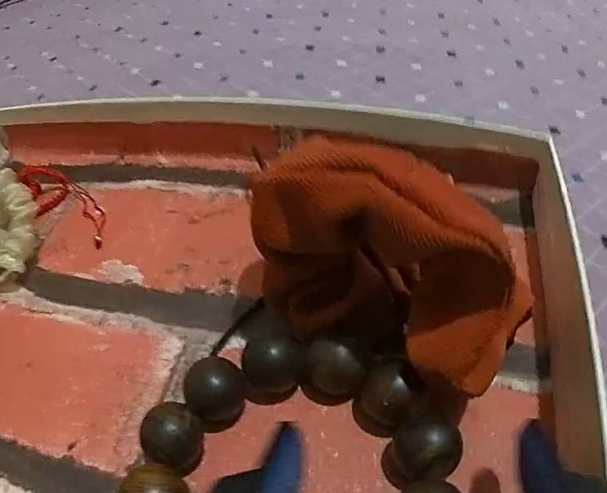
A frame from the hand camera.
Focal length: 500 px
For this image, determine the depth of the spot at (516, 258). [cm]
About 19.2 centimeters.
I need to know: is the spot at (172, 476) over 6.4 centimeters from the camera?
Yes.
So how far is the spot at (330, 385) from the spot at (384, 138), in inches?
About 5.0 inches.
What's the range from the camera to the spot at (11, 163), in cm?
About 28.4 centimeters.
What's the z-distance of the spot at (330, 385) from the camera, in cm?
About 14.3 centimeters.
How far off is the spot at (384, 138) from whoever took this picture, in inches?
About 8.9 inches.
